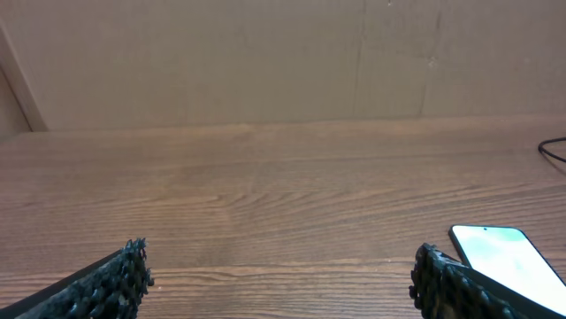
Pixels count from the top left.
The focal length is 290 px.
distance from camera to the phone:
11.6 inches
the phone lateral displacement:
right: 8.7 inches
